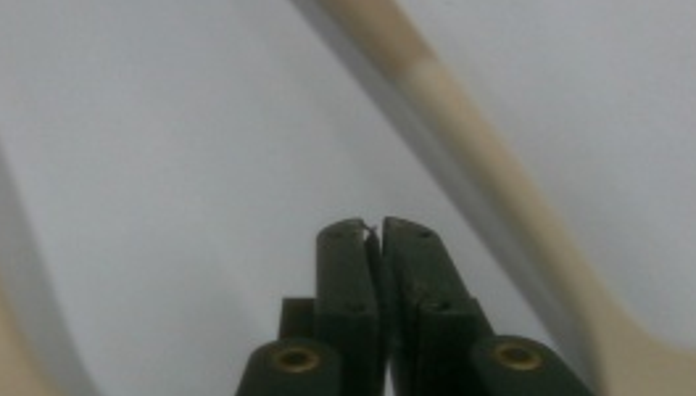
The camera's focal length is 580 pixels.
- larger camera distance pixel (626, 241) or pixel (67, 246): pixel (626, 241)
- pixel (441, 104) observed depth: 7 inches
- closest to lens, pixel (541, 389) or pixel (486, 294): pixel (541, 389)
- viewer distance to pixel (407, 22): 8 inches
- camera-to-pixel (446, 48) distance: 8 inches
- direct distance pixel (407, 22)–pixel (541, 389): 6 inches
